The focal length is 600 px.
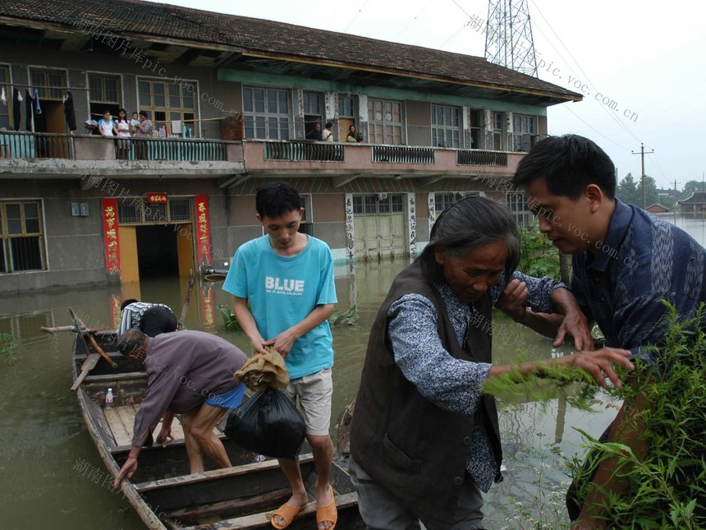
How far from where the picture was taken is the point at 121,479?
12.7 feet

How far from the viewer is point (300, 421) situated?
10.6ft

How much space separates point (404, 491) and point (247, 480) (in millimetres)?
2460

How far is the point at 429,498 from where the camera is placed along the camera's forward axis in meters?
1.88

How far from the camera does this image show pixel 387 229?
21.1 meters

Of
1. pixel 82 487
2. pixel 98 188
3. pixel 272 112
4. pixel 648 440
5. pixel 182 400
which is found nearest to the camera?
pixel 648 440

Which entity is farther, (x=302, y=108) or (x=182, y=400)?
(x=302, y=108)

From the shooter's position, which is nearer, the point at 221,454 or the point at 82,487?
the point at 221,454

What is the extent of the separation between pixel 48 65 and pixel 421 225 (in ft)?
41.2

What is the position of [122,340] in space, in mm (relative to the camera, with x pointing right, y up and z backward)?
(-1572, -516, -4165)

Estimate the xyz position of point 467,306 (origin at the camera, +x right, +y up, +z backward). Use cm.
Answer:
(39, -14, -202)

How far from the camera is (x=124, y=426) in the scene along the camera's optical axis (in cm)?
601

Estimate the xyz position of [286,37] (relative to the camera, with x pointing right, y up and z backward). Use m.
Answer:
(-2.12, 7.21, -19.20)

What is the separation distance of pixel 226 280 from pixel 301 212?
617mm

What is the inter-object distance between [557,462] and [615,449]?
3.41 metres

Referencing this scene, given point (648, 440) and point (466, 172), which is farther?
point (466, 172)

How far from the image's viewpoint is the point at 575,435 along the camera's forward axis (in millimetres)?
5584

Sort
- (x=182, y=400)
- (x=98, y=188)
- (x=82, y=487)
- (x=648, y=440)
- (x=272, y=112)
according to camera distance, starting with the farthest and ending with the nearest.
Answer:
(x=272, y=112) → (x=98, y=188) → (x=82, y=487) → (x=182, y=400) → (x=648, y=440)

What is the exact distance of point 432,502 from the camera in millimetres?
1877

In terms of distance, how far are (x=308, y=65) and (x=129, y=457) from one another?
51.1 ft

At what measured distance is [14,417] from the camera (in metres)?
6.63

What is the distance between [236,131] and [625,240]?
15.5 meters

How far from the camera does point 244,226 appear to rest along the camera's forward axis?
17382 millimetres
